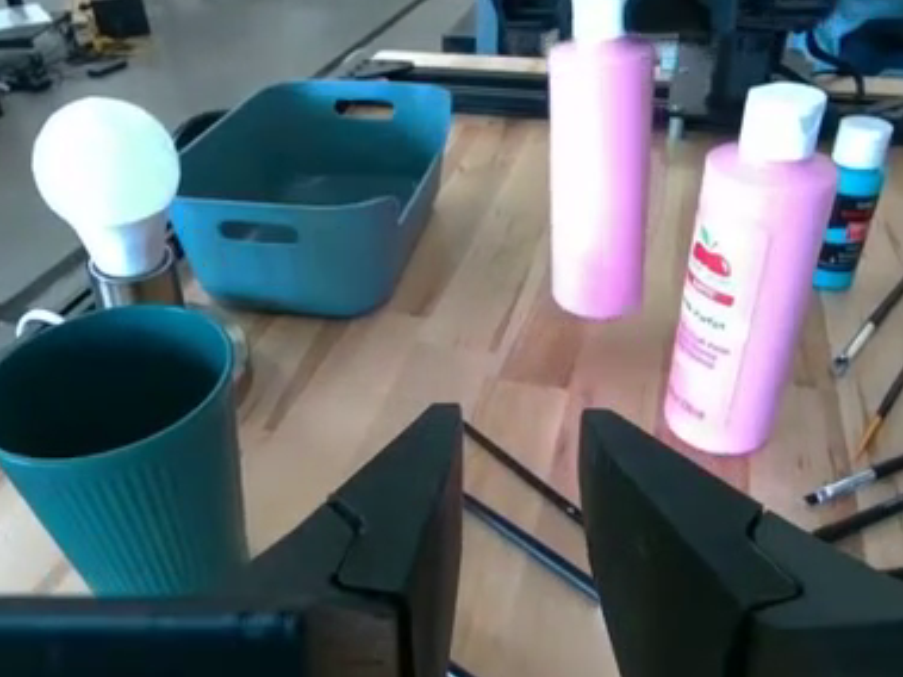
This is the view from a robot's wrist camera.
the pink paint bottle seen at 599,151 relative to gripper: 5.6 centimetres right, then 0.7 centimetres up, then 26.9 centimetres forward.
